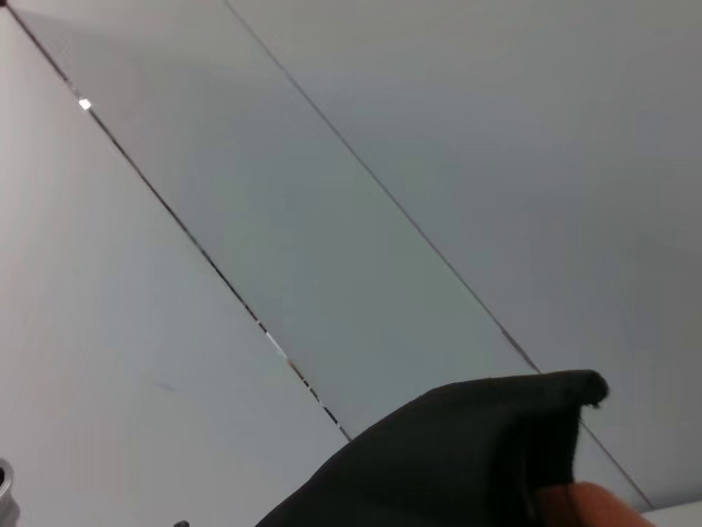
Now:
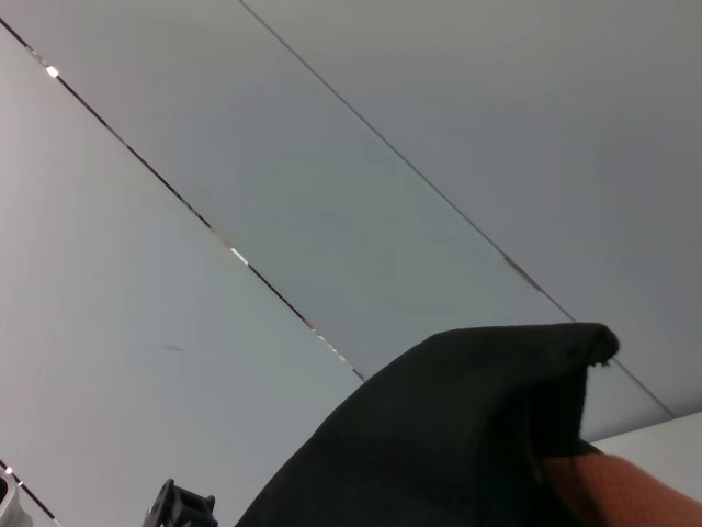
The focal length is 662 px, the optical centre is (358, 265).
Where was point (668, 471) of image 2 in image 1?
out of view
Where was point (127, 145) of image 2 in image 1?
[151, 187]
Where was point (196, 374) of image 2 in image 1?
[186, 417]
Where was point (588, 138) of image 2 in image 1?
[590, 228]
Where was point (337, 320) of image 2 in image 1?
[331, 377]
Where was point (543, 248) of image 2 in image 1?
[539, 327]
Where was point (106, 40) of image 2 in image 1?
[147, 88]
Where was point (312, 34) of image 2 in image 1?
[342, 105]
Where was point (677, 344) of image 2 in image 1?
[661, 434]
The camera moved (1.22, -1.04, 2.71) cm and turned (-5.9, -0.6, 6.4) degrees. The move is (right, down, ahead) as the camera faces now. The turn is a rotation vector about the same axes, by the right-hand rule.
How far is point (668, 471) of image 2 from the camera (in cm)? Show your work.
Same point in image 1: out of view, so can't triangulate
Depth by eye ≈ 58.1 cm
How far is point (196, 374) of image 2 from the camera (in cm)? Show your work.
Same point in image 1: (186, 417)
Lens distortion: small
With the camera's turn undone = (186, 417) rotated by (5.9, 0.6, -6.4) degrees = (210, 364)
Shift in x = 210 − 196 = 14 px
Pixels from centre = 210 − 358 = -148 px
Depth = (focal length × move right − pixels from centre × move ahead) ÷ shift = (662 × 1.22 − (-148) × 2.71) ÷ 14 = (807.64 − (-401.08)) ÷ 14 = 1208.72 ÷ 14 = 86.3 cm
